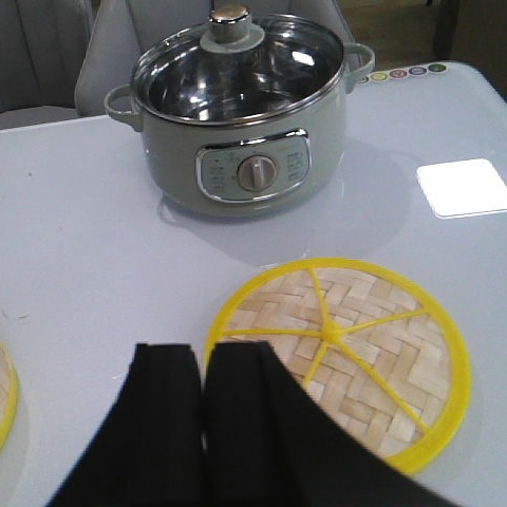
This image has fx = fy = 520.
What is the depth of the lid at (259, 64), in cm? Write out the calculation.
Physical span ≈ 23.3 cm
Opposite edges: (136, 64), (341, 64)
Span in the image = 341 - 136 = 205 px
Distance from the camera = focal length × physical span / span in the image = 520 × 23.3 / 205 = 59.1 cm
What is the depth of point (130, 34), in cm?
90.3
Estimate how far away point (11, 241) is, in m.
0.648
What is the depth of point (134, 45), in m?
0.911
